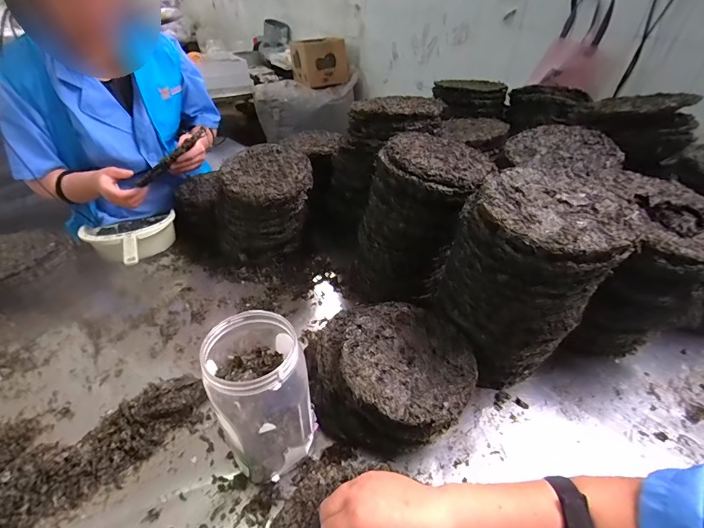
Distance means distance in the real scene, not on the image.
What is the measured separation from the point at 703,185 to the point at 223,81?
2431mm

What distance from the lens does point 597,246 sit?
42.6 cm

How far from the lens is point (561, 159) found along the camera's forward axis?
0.68 metres

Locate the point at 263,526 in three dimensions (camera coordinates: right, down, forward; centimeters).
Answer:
(-11.2, 33.2, 45.9)

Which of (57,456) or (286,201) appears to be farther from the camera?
(286,201)

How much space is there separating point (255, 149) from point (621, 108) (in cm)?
75.5

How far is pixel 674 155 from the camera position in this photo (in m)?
0.71

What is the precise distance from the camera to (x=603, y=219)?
46.7 centimetres

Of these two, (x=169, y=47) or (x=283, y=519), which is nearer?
(x=283, y=519)

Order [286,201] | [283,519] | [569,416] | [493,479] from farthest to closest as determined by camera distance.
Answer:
[286,201] → [569,416] → [493,479] → [283,519]

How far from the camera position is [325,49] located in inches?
75.26

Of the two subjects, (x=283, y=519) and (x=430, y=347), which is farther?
(x=430, y=347)

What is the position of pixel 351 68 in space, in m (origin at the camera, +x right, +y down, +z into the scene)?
(-0.002, -1.138, 2.111)

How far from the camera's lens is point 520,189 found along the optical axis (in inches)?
20.46

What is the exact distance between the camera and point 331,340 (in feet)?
1.94

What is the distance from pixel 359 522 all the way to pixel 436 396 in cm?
20.6

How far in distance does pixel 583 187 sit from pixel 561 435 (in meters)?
0.38

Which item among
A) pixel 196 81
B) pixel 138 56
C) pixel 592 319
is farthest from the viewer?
pixel 196 81

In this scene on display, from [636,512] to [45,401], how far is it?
796 millimetres

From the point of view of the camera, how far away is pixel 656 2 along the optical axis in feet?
2.76

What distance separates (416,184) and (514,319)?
25.5 cm

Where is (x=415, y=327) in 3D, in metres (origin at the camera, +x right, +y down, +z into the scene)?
(0.102, 0.101, 0.581)

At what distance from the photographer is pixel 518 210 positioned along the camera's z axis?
0.48 m
